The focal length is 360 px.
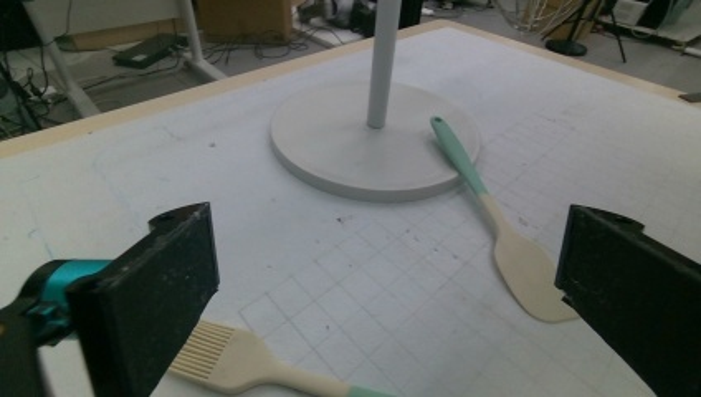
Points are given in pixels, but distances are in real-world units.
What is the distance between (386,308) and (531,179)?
198 mm

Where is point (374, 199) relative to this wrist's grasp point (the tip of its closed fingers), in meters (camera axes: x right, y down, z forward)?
(0.010, -0.004, 0.177)

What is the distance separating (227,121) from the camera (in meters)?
0.37

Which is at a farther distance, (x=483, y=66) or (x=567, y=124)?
(x=483, y=66)

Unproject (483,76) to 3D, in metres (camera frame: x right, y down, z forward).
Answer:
(0.187, -0.166, 0.496)

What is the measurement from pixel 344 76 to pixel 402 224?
0.27m

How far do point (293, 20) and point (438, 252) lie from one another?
2.17 meters

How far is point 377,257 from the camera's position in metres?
0.25

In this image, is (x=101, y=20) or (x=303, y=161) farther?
(x=101, y=20)

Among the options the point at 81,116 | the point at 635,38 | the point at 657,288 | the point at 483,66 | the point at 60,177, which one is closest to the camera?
the point at 657,288

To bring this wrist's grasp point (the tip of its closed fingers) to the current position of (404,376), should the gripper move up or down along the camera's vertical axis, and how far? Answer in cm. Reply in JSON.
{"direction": "down", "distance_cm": 9.0}

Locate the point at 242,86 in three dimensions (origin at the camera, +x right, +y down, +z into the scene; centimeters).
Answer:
(-13.2, -13.6, 44.2)

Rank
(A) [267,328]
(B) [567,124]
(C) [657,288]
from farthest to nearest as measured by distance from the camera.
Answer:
1. (B) [567,124]
2. (A) [267,328]
3. (C) [657,288]

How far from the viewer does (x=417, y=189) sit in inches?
11.43

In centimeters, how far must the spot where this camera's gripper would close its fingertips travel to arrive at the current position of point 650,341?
6.8

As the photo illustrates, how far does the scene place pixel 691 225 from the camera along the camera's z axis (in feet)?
0.96

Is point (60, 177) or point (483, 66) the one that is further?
point (483, 66)

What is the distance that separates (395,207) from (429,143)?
0.293 feet

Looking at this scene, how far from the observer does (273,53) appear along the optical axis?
78.46 inches

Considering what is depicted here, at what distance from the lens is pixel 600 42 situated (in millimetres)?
2522

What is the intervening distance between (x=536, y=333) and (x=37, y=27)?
1833mm

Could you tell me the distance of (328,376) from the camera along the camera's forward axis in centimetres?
18.9

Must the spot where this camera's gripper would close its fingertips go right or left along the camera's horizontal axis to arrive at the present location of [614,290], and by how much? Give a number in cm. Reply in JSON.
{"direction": "right", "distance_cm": 4.4}

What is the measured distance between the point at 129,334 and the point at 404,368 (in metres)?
0.17

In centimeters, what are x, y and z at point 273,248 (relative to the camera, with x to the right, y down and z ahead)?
(-5.3, 3.7, 25.0)

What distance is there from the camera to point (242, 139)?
1.143 ft

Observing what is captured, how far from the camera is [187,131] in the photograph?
0.35m
